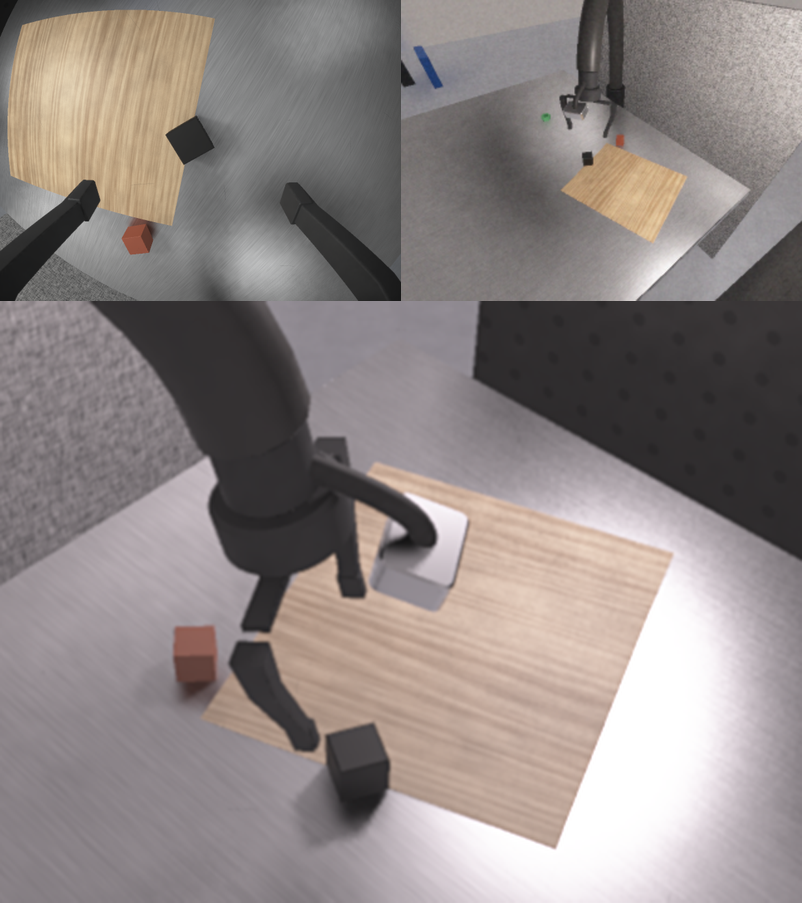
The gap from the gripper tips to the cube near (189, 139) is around 7.9 cm.
